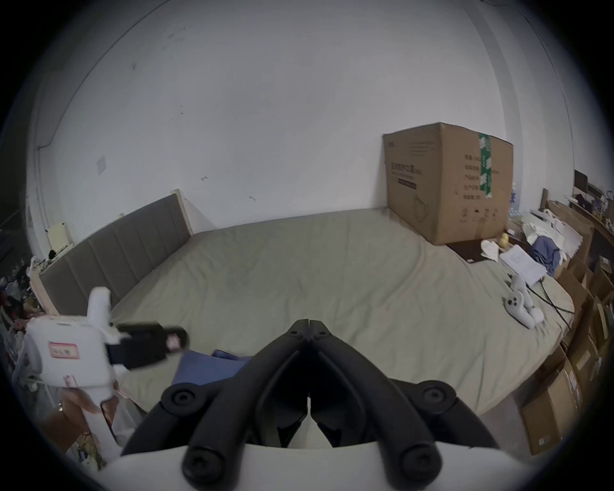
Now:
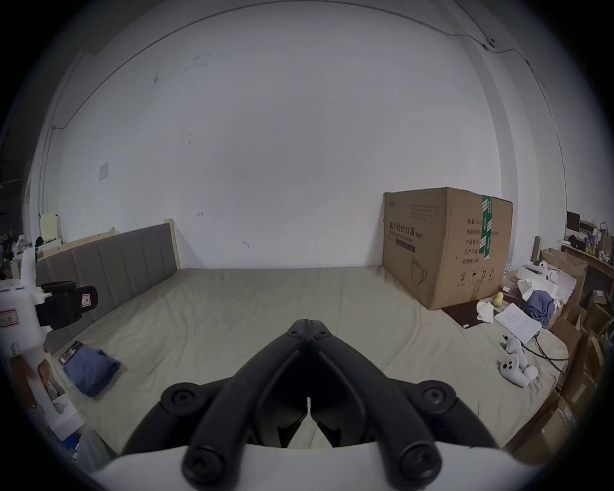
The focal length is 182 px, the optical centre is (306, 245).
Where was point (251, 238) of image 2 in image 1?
[256, 192]
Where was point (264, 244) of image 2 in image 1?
[270, 196]
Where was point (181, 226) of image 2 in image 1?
[187, 193]
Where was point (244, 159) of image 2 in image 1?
[239, 118]
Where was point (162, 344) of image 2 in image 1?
[184, 299]
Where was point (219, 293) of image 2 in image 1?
[233, 246]
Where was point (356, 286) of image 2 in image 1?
[362, 225]
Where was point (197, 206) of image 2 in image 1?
[200, 172]
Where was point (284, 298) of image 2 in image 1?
[293, 241]
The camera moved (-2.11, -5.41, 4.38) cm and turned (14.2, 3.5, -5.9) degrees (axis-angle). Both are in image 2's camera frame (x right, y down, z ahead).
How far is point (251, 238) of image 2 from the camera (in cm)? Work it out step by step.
In image 1: (256, 192)
Lens distortion: small
Corrected for the turn = (256, 192) rotated by (-14.2, -3.5, 5.9) degrees = (250, 233)
Shift in y = 233 - 238 = -5 px, too small to triangulate
Depth ≈ 115.7 cm
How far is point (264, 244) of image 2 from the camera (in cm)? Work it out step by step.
In image 1: (270, 196)
Lens distortion: small
Corrected for the turn = (270, 196) rotated by (-14.2, -3.5, 5.9) degrees = (263, 238)
Shift in y = 238 - 244 = -6 px, too small to triangulate
Depth ≈ 116.5 cm
